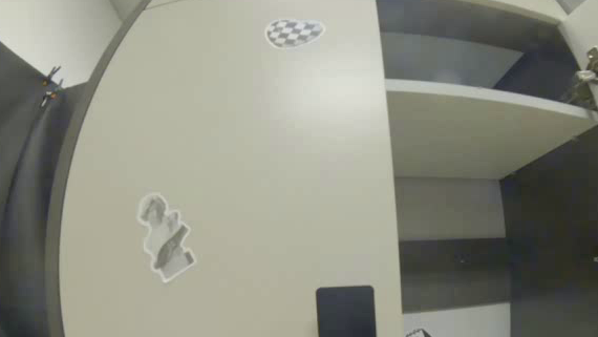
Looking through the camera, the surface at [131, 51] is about 28 cm away.
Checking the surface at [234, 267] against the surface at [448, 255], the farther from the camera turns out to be the surface at [448, 255].
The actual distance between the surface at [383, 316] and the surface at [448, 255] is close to 36 cm.
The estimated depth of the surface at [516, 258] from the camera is 42 cm.
